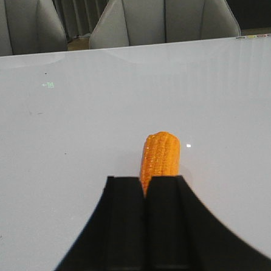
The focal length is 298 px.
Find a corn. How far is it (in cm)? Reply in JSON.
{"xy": [160, 152], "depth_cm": 35.1}
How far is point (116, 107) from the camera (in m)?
0.557
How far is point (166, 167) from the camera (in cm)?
33.2
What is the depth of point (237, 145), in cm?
41.8
